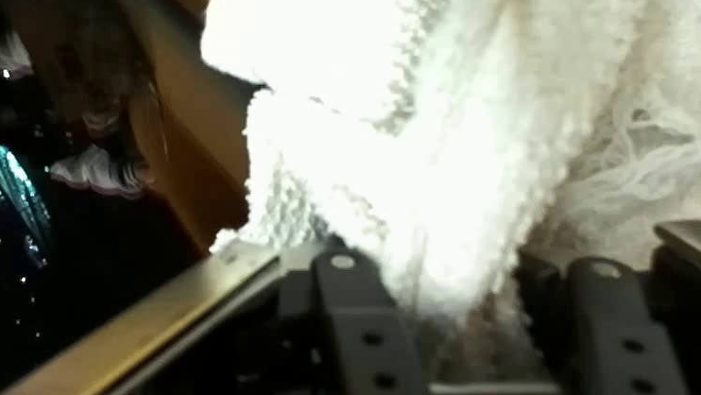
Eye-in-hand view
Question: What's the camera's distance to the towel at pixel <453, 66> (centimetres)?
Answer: 12.5 centimeters.

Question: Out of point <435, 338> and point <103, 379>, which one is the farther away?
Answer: Point <435, 338>.

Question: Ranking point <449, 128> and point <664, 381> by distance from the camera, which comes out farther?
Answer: Point <449, 128>.

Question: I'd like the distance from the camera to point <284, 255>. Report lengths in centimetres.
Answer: 12.9 centimeters.

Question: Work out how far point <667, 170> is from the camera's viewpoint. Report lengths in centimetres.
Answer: 13.9 centimeters.

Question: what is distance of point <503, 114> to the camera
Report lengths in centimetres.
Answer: 12.3 centimeters.

